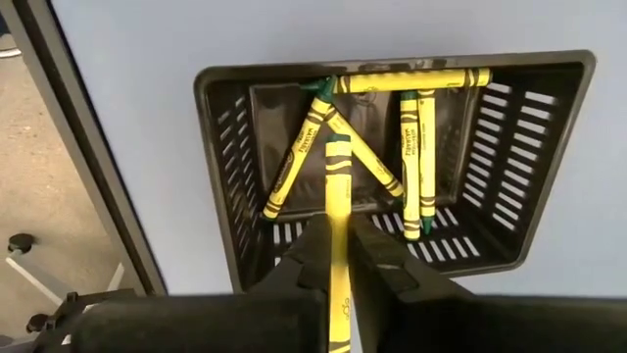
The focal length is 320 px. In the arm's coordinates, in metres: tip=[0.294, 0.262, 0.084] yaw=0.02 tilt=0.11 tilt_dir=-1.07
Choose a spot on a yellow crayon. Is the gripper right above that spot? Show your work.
Yellow crayon: pixel (338, 143)
Going straight down, the gripper lands at: (325, 145)
Offset right in the image ≈ -0.002 m
Offset up in the image ≈ 0.029 m
Image right, in the arm's axes = (cos(yaw), sin(yaw)) = (cos(0.02), sin(0.02)) = (1.000, 0.020)
Image up, in the arm's axes = (-sin(yaw), cos(yaw)) = (-0.020, 1.000)
Move = offset right * image right + offset up * image up = -0.002 * (1.000, 0.020) + 0.029 * (-0.020, 1.000) = (-0.003, 0.029) m
Target = tip + move = (0.294, 0.262) + (-0.003, 0.029) = (0.291, 0.291) m
Distance to move = sqrt((-0.003)^2 + 0.029^2) = 0.029 m
Lined up (within 0.02 m)? 0.029 >= 0.02, so no
